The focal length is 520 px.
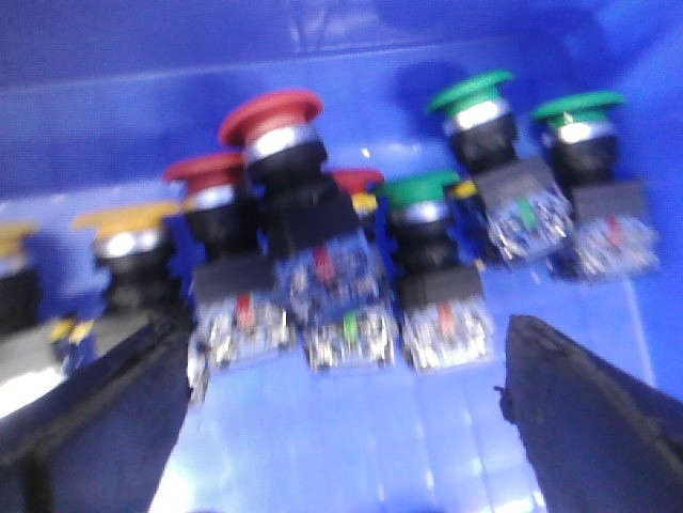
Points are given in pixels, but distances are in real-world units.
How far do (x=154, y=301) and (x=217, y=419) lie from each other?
6.0cm

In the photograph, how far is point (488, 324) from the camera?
0.690 ft

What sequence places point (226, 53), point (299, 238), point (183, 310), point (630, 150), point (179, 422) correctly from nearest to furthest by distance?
point (179, 422) → point (299, 238) → point (183, 310) → point (226, 53) → point (630, 150)

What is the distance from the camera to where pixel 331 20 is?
0.21 metres

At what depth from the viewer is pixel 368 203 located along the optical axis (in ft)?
0.63

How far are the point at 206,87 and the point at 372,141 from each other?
0.08 m

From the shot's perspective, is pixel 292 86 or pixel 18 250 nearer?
pixel 18 250

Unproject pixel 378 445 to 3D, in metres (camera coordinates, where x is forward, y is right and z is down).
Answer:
(0.224, 0.015, 0.090)

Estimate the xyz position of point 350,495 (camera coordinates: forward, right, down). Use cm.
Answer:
(22.0, 0.3, 10.9)

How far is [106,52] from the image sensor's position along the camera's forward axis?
0.20 meters

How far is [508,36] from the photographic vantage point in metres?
0.25

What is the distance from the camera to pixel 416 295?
207 millimetres

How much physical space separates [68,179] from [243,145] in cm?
7.5

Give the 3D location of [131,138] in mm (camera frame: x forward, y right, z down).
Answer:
(217, -87, -39)

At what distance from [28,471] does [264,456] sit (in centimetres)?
16.8

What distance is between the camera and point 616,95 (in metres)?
0.22

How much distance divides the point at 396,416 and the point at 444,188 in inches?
3.93

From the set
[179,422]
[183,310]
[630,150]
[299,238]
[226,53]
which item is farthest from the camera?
[630,150]

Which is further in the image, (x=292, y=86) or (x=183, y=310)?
(x=292, y=86)

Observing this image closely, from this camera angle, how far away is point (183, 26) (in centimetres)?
18.9

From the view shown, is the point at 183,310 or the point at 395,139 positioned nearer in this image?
the point at 183,310

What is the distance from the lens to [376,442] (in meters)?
0.22

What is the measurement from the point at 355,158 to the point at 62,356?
137 millimetres
